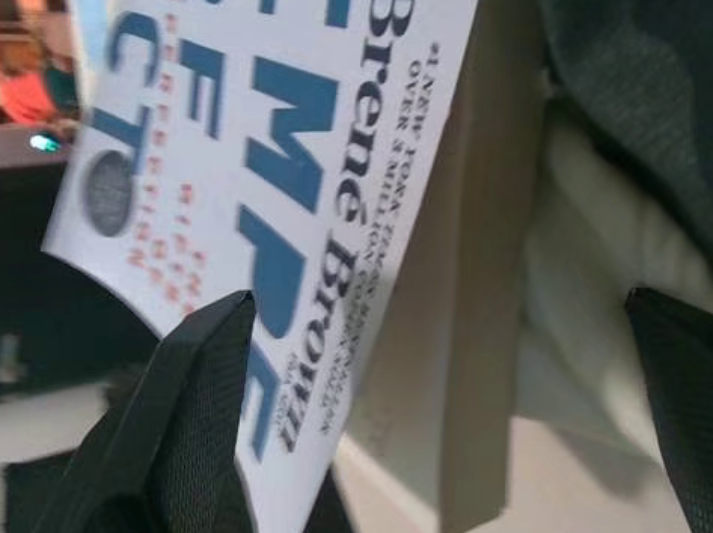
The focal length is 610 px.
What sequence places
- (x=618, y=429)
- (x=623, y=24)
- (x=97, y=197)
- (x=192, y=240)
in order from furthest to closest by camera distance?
(x=97, y=197), (x=192, y=240), (x=618, y=429), (x=623, y=24)

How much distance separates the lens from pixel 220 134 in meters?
0.170

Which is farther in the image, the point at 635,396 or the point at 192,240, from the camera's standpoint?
the point at 192,240

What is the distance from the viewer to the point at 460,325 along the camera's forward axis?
10.8 cm

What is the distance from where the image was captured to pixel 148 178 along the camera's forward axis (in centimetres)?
20.8

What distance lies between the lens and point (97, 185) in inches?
9.42

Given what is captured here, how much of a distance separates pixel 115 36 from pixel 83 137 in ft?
0.143

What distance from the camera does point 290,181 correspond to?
13.8 cm

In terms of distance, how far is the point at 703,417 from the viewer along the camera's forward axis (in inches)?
3.21

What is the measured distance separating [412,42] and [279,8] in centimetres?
5.4

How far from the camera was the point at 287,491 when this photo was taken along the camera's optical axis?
5.04 inches

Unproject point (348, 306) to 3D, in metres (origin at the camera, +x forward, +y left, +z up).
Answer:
(0.118, 0.001, -0.008)

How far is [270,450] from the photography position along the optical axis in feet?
0.442

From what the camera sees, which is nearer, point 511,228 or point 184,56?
point 511,228

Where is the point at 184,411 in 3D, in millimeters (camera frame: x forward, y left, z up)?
(78, 21, -18)

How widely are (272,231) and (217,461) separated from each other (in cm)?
6.6

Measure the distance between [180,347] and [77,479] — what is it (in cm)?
2.2

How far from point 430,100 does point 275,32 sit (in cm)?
6.2

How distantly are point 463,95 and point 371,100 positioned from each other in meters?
0.021

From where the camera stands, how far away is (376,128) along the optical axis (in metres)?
0.112

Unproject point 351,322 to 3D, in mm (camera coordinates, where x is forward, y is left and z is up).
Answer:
(117, 1, -11)

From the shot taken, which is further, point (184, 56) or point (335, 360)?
point (184, 56)

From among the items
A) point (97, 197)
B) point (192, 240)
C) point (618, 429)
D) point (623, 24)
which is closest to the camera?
point (623, 24)
